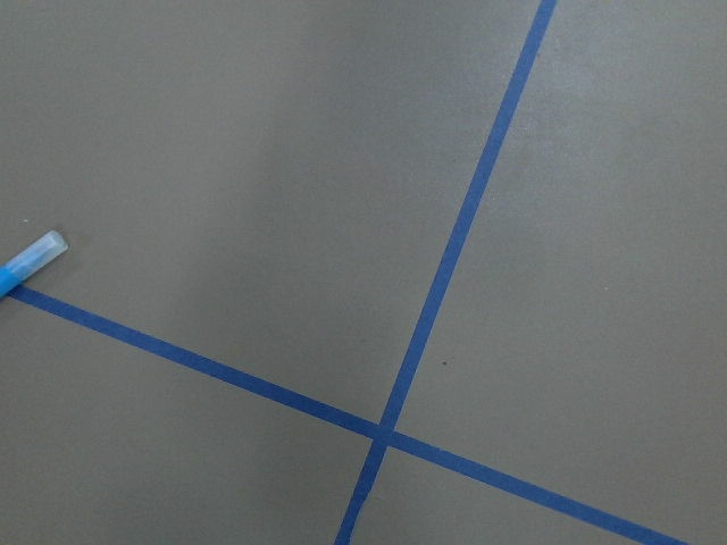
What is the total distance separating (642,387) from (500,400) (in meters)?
0.091

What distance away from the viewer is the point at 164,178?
1.156 ft

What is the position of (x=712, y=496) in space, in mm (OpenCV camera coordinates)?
(220, 143, 328)

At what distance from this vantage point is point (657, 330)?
0.336 metres

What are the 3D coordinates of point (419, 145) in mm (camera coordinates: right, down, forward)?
(37, -83, 349)

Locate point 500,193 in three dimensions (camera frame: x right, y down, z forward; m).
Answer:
(0.090, -0.051, 0.345)

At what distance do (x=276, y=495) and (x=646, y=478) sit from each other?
0.235m

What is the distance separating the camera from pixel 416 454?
1.099ft

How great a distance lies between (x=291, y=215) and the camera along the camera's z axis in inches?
13.70

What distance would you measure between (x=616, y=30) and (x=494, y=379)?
248 mm

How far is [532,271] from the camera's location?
0.341 metres

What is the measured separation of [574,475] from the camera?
0.331 meters

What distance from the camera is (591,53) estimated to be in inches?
13.79

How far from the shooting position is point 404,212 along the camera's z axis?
0.346m

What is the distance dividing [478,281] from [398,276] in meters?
0.053

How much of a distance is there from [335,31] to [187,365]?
0.803 feet

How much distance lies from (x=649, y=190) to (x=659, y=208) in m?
0.014

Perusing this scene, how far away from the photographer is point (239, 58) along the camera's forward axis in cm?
35.7
